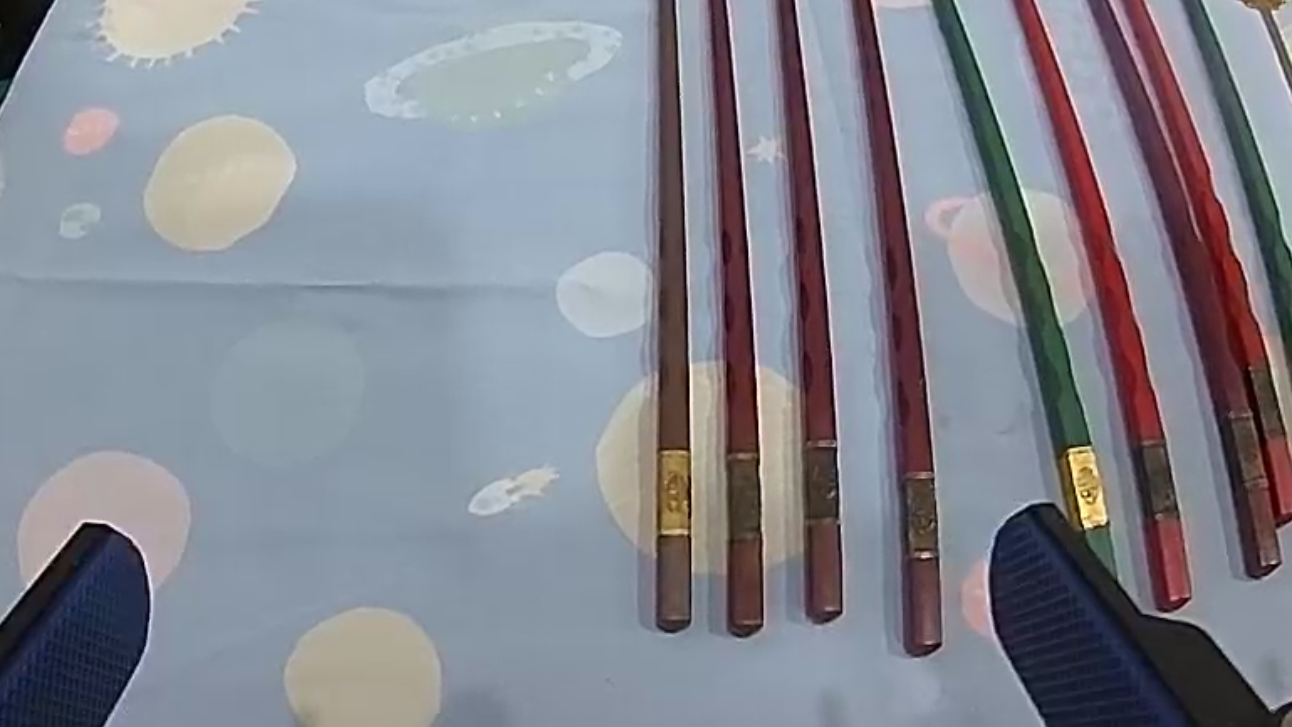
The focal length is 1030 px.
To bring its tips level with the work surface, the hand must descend 95 millimeters.
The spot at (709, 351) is 0 millimeters above the work surface.
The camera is 222 millimeters above the work surface.
